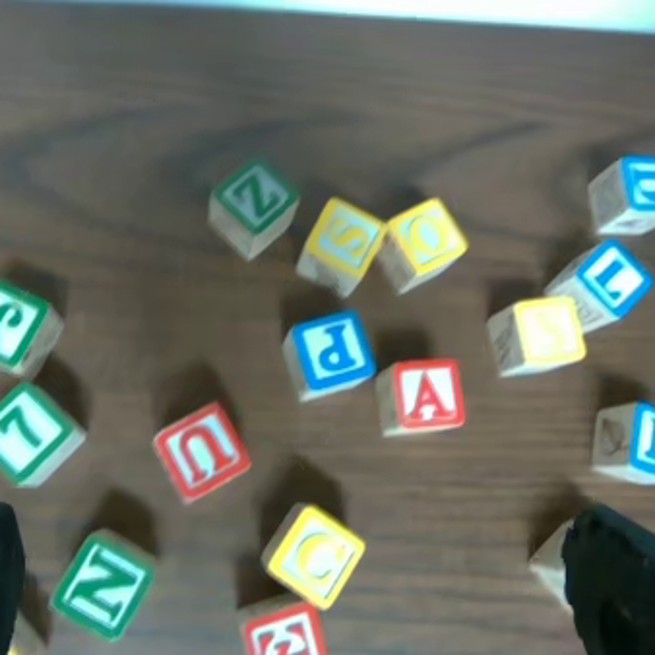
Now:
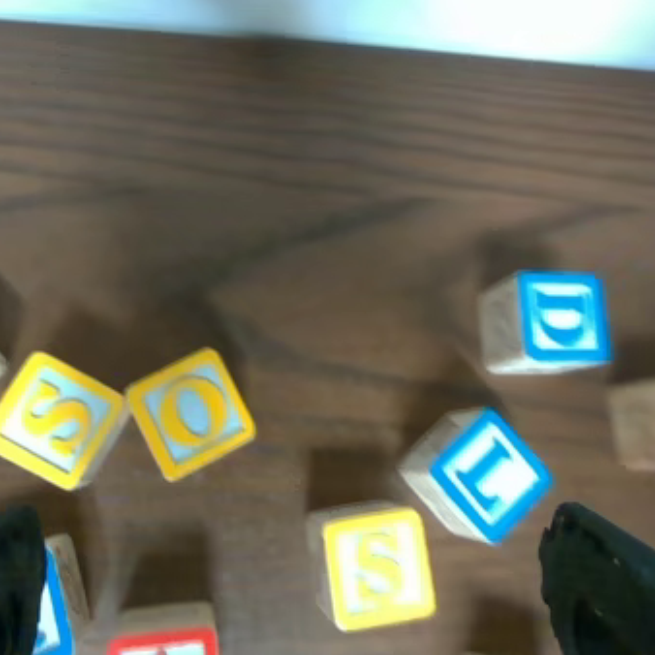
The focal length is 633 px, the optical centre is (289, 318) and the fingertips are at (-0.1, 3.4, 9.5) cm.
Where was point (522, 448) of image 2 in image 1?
[635, 262]
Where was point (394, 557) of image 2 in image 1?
[558, 325]
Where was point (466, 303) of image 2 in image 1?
[579, 189]
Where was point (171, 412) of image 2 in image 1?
[416, 235]
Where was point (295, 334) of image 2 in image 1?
[476, 206]
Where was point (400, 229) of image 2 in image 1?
[527, 141]
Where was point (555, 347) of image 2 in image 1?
[648, 202]
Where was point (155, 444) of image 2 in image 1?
[409, 254]
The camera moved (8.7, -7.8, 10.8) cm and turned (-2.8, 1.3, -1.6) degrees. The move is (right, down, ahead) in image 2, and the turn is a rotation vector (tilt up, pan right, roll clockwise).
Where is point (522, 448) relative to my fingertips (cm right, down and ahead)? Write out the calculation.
Match in image 1: (635, 262)
Lens distortion: small
Corrected for the turn = (635, 262) rotated by (2.8, -1.3, 1.6) degrees = (620, 241)
Disparity in y = 241 - 448 = -207 px
Pixels from centre = 241 - 318 = -77 px
Depth = (focal length × move down - pixels from centre × move ahead) / disparity = (633 × (-7.8) - (-77) × 10.8) / (-207) = (-4937.4 - (-831.6)) / (-207) = -4105.8 / (-207) = 19.8 cm
Right of the camera = (x - centre x) × depth / focal length = (522 - 289) × 19.8 / 633 = 7.3 cm
Down from the camera = (y - centre y) × depth / focal length = (448 - 318) × 19.8 / 633 = 4.1 cm
Offset = (right, down, depth) - fingertips = (7.3, 4.1, 19.8) - (-0.1, 3.4, 9.5) = (7.4, 0.7, 10.3) cm
Is that point where the fingertips would close? no
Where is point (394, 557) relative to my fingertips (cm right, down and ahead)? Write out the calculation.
Match in image 1: (558, 325)
Lens distortion: small
Corrected for the turn = (558, 325) rotated by (2.8, -1.3, 1.6) degrees = (541, 301)
Disparity in y = 301 - 557 = -256 px
Pixels from centre = 301 - 318 = -17 px
Depth = (focal length × move down - pixels from centre × move ahead) / disparity = (633 × (-7.8) - (-17) × 10.8) / (-256) = (-4937.4 - (-183.6)) / (-256) = -4753.8 / (-256) = 18.6 cm
Right of the camera = (x - centre x) × depth / focal length = (394 - 289) × 18.6 / 633 = 3.1 cm
Down from the camera = (y - centre y) × depth / focal length = (557 - 318) × 18.6 / 633 = 7.0 cm
Offset = (right, down, depth) - fingertips = (3.1, 7.0, 18.6) - (-0.1, 3.4, 9.5) = (3.2, 3.6, 9.1) cm
Is that point where the fingertips would close? no
